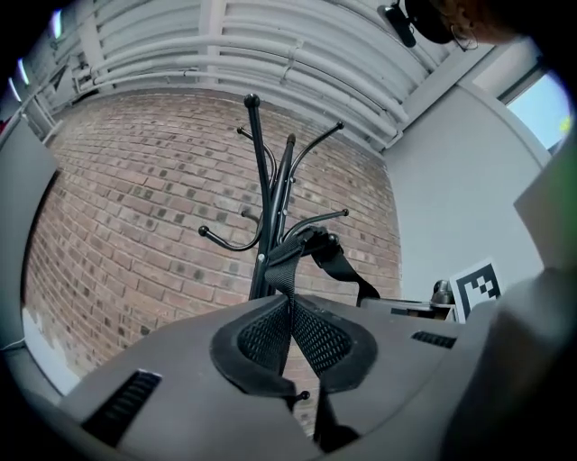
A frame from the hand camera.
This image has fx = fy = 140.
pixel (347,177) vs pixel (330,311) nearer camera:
pixel (330,311)
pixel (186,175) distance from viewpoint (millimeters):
507
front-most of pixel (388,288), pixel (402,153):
pixel (388,288)
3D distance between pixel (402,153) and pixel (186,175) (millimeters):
1662
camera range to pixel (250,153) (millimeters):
645
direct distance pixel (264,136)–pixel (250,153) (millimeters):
184
